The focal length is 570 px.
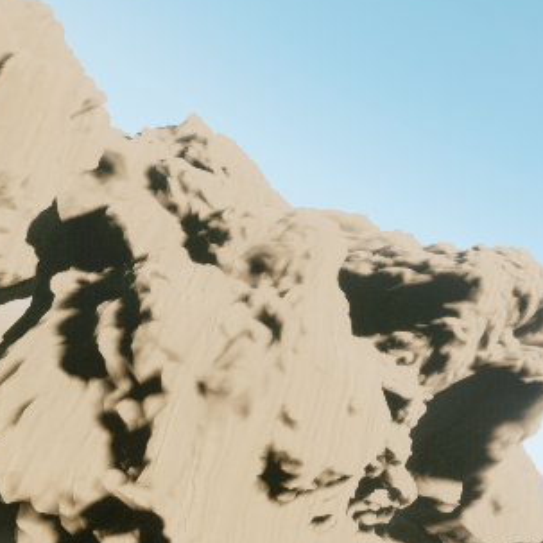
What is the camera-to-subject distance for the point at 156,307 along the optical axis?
43.6 meters

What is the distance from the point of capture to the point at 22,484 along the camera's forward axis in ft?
111

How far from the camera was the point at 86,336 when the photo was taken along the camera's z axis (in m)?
44.8

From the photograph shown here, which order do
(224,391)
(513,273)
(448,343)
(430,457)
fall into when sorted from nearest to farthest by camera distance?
1. (224,391)
2. (448,343)
3. (513,273)
4. (430,457)

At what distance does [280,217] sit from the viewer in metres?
58.0

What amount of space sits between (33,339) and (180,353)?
1001 centimetres

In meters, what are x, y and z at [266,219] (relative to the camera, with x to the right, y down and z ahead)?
(-0.04, -4.47, 57.04)

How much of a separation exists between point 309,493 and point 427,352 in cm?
2105

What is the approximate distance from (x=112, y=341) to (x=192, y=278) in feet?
30.0

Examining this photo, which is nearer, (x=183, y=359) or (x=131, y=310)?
(x=183, y=359)

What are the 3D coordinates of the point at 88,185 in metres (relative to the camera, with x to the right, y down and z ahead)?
(-15.81, -7.06, 58.42)

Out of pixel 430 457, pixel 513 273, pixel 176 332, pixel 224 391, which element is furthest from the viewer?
pixel 430 457

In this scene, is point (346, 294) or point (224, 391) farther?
point (346, 294)

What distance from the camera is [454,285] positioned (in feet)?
188

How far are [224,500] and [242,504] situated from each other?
203cm

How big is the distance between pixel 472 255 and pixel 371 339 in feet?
50.7

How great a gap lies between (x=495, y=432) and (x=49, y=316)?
162 ft

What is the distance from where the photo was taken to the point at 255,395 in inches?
1548

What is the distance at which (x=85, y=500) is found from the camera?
3325 centimetres

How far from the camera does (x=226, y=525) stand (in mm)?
35949

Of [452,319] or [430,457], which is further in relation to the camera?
[430,457]

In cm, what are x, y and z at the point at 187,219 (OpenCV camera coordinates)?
(-732, -432, 5815)

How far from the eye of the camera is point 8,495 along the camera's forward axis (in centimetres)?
3328
